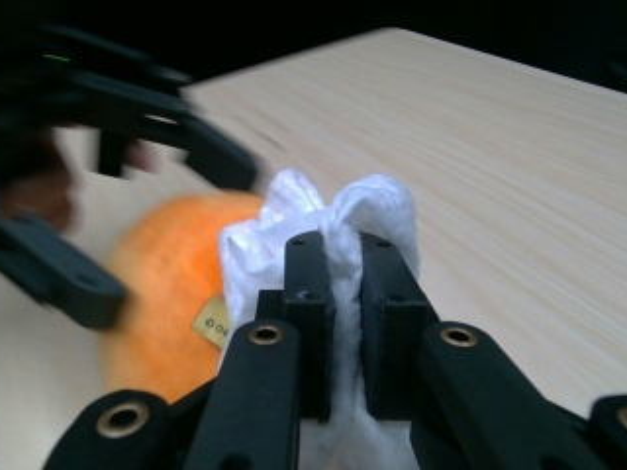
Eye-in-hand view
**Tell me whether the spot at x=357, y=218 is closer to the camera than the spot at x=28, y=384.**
Yes

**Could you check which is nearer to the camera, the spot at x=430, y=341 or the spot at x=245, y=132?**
The spot at x=430, y=341

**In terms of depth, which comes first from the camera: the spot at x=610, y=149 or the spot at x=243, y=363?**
The spot at x=243, y=363

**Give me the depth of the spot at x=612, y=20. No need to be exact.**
Approx. 138cm

